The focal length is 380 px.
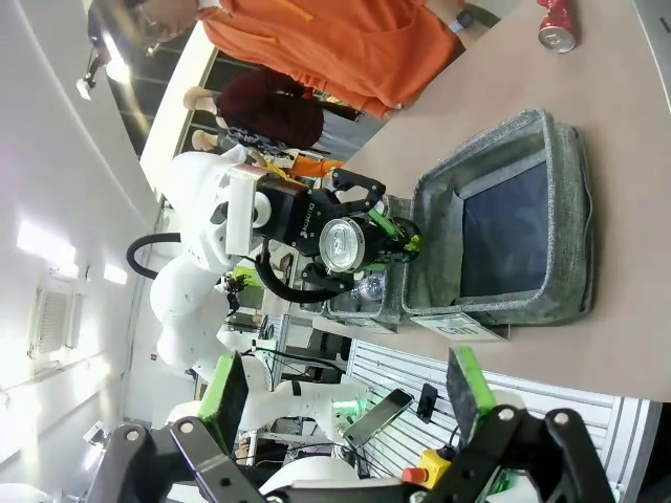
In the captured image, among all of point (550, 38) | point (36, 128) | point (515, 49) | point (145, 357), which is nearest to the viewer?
point (550, 38)

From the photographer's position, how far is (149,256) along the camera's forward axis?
5.249 m

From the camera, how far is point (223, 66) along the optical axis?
16.924 feet

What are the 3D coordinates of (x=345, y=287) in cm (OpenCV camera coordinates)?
(1.1, 3.3, 43.6)

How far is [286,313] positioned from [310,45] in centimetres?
196.2

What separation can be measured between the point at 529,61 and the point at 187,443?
2.020 feet

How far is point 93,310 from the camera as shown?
343.6 centimetres

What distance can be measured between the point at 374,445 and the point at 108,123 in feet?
11.128

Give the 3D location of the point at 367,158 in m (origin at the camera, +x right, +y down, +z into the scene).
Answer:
(0.096, -0.305, 1.125)

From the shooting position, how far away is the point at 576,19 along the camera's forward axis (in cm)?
37.1

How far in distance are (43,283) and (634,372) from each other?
3.185 m

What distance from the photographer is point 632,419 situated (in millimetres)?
340

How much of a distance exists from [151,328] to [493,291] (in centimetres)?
554.9

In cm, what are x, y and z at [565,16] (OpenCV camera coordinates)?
(30.0, -31.8, 35.7)

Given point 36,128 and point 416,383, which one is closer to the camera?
point 416,383

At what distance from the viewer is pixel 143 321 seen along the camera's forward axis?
16.618 feet

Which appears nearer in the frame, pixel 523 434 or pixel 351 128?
pixel 523 434

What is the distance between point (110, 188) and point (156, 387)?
117.76 inches

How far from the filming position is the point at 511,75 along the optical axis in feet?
1.686

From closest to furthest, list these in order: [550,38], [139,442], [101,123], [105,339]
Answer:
[139,442]
[550,38]
[101,123]
[105,339]

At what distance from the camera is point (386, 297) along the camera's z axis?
618mm

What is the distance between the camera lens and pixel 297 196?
0.413 meters

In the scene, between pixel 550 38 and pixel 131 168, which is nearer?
pixel 550 38
